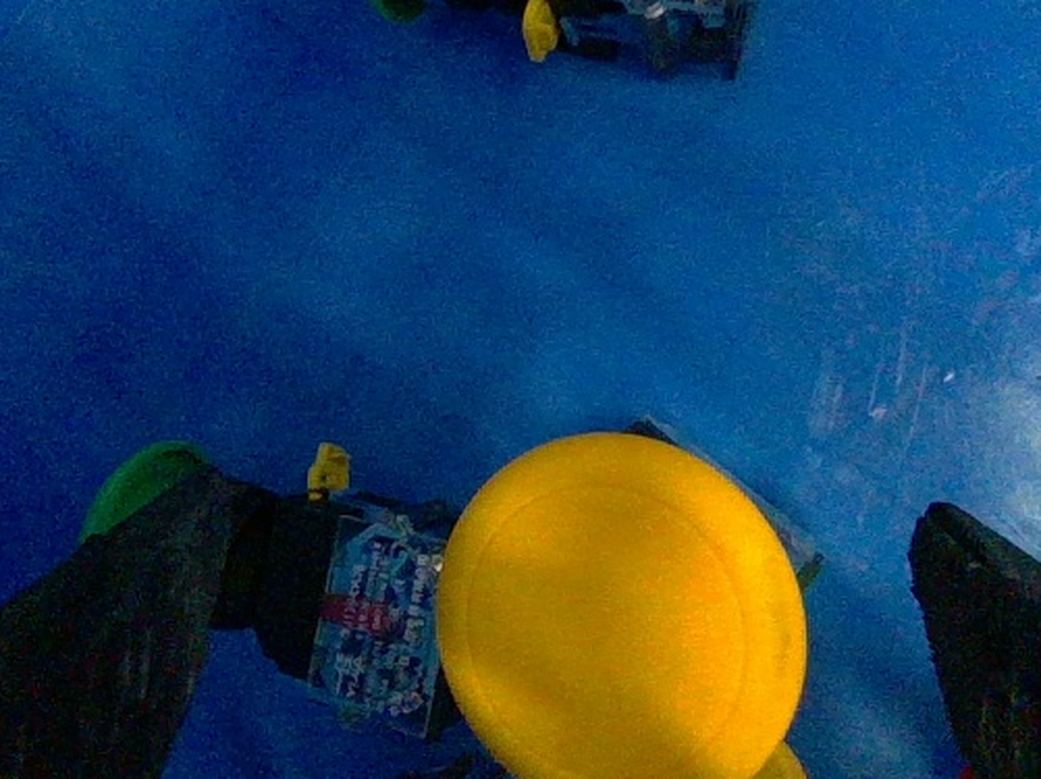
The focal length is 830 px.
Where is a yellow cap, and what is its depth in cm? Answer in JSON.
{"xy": [624, 620], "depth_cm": 7.9}
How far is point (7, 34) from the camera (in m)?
0.23
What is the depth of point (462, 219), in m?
0.17
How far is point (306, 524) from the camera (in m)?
0.14
